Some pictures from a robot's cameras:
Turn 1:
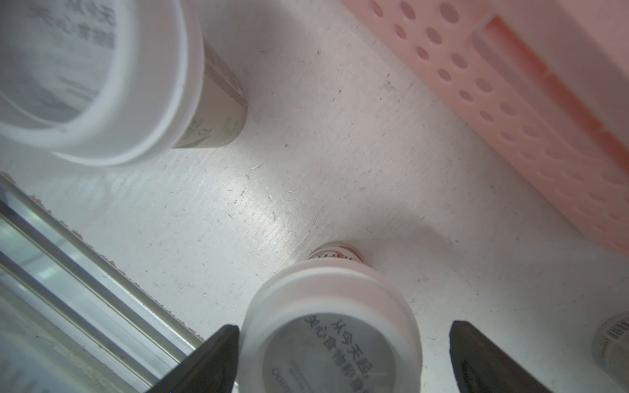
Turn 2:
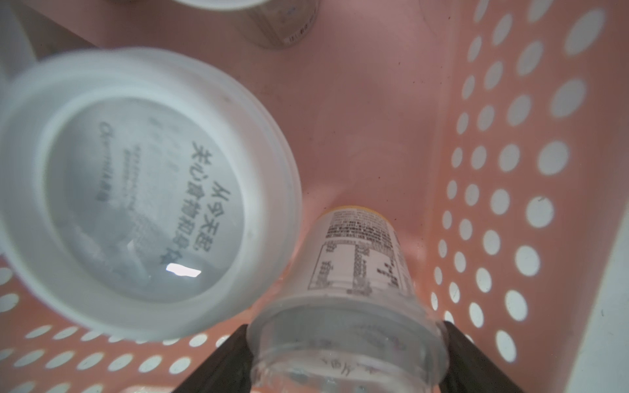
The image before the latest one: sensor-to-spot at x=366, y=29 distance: 0.129 metres.
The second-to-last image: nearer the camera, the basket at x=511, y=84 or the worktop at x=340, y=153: The basket.
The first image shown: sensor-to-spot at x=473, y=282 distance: 0.153 metres.
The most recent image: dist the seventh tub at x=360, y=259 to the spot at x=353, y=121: 0.076 metres.
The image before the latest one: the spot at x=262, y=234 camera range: 0.148 metres.
